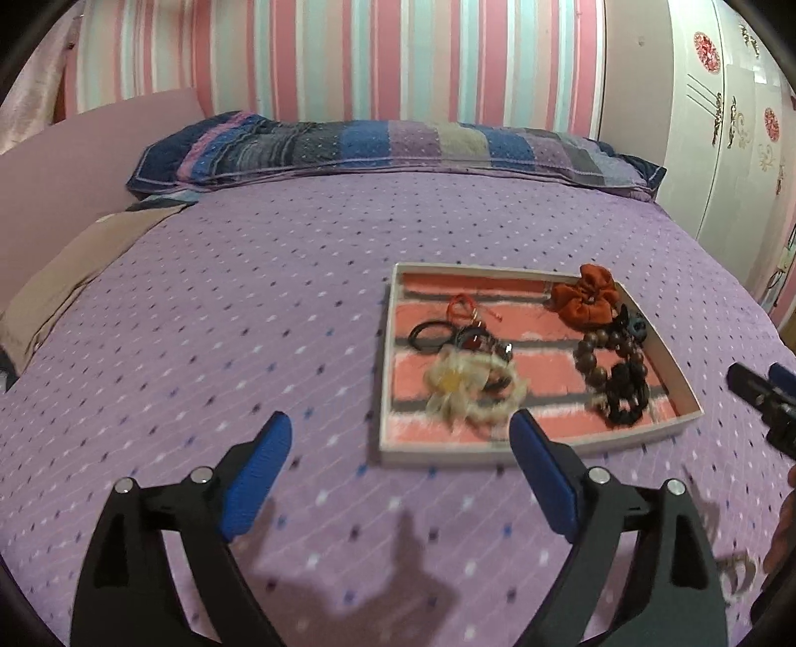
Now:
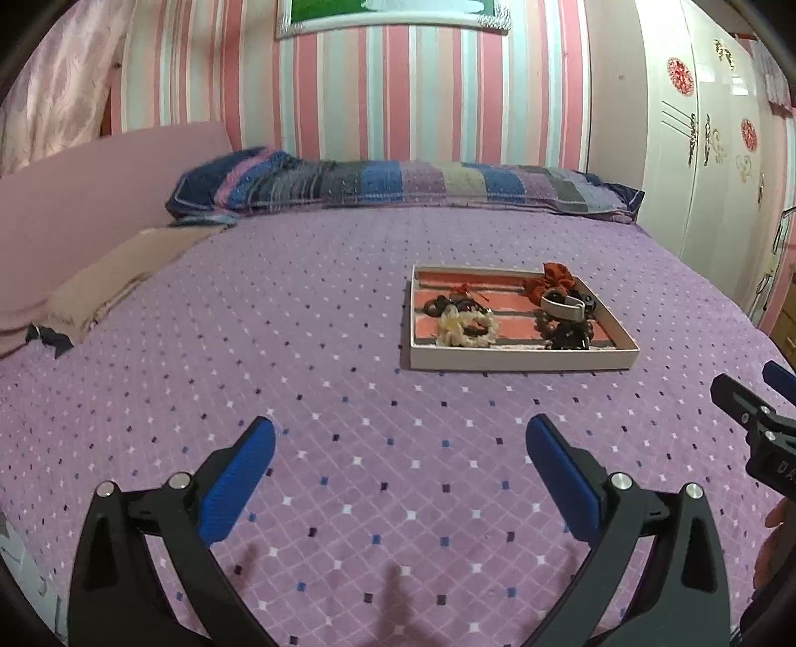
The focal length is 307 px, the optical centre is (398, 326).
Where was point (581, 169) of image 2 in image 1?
[592, 136]
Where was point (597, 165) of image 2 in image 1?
[610, 132]
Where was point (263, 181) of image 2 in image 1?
[230, 149]
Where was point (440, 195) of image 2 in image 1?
[434, 159]
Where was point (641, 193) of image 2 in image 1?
[662, 169]
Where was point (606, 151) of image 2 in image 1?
[621, 119]
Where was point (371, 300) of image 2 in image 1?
[333, 322]
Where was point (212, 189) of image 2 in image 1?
[175, 163]
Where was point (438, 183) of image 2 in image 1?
[433, 145]
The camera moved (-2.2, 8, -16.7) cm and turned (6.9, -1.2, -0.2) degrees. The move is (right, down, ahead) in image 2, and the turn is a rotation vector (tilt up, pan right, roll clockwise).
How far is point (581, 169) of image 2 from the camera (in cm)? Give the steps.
Same point in image 1: (592, 136)
Lens distortion: too large to triangulate
Depth by eye ≈ 151.2 cm
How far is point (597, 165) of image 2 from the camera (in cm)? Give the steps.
Same point in image 1: (610, 132)
Lens distortion: too large to triangulate
Depth by eye ≈ 136.7 cm
